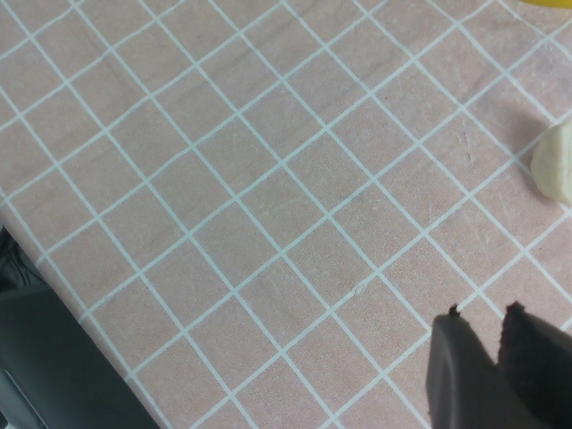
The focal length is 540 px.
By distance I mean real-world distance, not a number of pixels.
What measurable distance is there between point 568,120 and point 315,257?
19.5 cm

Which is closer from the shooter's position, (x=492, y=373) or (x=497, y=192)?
(x=492, y=373)

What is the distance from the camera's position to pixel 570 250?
13.77 inches

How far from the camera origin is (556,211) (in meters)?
0.357

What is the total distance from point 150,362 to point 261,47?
0.231 meters

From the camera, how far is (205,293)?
0.347 meters

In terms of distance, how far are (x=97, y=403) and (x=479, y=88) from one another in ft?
1.830

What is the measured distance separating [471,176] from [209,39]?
0.685 ft

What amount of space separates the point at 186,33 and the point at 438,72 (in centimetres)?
18.3

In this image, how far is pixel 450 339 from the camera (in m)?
0.099

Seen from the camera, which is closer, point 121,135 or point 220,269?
point 220,269

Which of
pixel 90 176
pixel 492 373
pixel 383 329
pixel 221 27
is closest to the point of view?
pixel 492 373

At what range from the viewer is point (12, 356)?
594mm

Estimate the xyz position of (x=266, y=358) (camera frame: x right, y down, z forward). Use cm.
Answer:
(-1.2, 9.0, 33.6)

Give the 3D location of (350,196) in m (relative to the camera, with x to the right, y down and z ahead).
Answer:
(0.043, -0.012, 0.363)

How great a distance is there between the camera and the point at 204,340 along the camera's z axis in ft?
1.114

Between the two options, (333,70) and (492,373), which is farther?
(333,70)

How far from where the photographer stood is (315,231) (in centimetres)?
35.7

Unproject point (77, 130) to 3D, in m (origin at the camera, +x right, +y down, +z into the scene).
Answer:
(-0.147, -0.060, 0.380)

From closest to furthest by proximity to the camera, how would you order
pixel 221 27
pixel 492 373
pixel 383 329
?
pixel 492 373 → pixel 383 329 → pixel 221 27

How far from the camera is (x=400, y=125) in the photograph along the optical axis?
0.376m

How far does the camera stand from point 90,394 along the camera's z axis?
2.157ft

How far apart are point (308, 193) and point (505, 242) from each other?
0.130m
